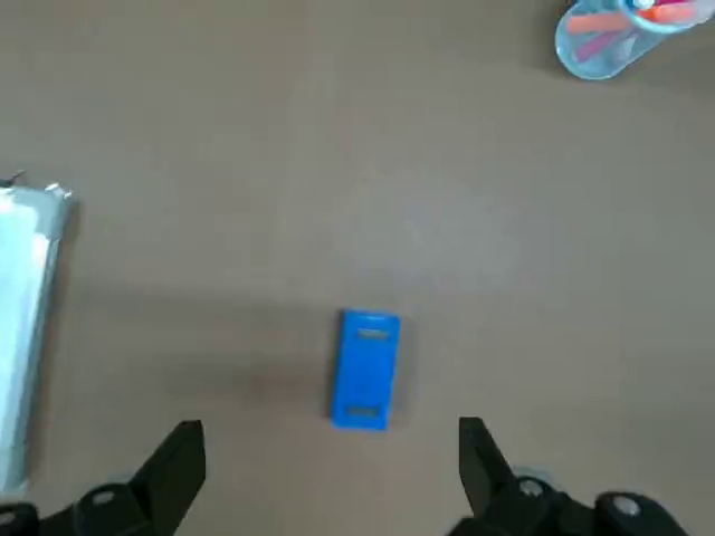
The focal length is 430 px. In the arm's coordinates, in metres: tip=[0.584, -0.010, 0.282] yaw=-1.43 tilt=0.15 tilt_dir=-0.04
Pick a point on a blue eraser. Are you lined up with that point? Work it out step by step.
Blue eraser: at (369, 334)
Spot straight below the gripper: (343, 338)
Gap right in the image ≈ 0.023 m
Gap up in the image ≈ 0.004 m
Image right, in the arm's axes = (cos(yaw), sin(yaw)) = (cos(-1.43), sin(-1.43)) = (0.140, -0.990)
Image up, in the arm's axes = (-sin(yaw), cos(yaw)) = (0.990, 0.140)
Move = gap right × image right + gap up × image up = 0.023 × (0.140, -0.990) + 0.004 × (0.990, 0.140) = (0.007, -0.022) m
Target = tip + move = (0.584, -0.010) + (0.007, -0.022) = (0.591, -0.032) m
Length of the move = √(0.007² + (-0.022)²) = 0.023 m
Lined up (within 0.02 m)? 0.023 ≥ 0.02, so no
